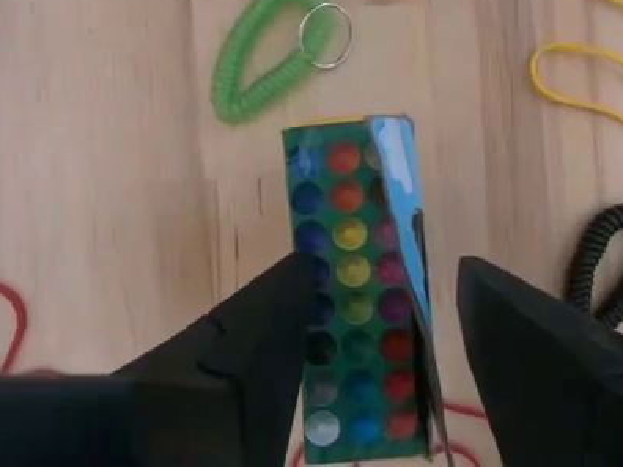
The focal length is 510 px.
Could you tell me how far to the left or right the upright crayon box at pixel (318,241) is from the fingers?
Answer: Left: 1.6cm
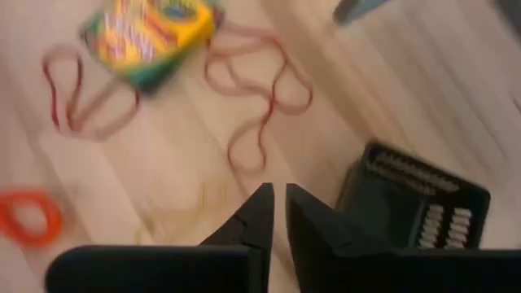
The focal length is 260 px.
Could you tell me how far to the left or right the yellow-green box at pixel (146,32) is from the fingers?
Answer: Left: 10.7cm
